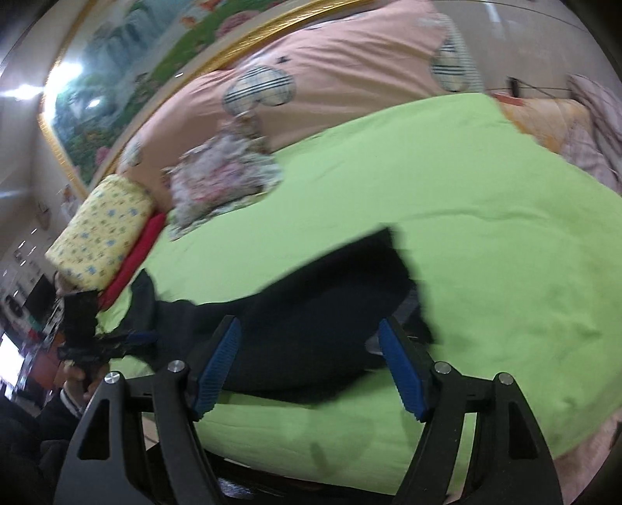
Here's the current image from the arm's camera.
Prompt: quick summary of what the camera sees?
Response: A gripper with blue pads is over a bed with a dark garment lying on it, with pillows and a gold-framed picture behind.

Prompt: Distance of the point located at (330, 66) from the lens? In millimeters, please.
Response: 508

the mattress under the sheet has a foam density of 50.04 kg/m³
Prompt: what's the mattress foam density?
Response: 50.04 kg/m³

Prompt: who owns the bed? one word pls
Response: Unknown

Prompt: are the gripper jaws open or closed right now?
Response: open

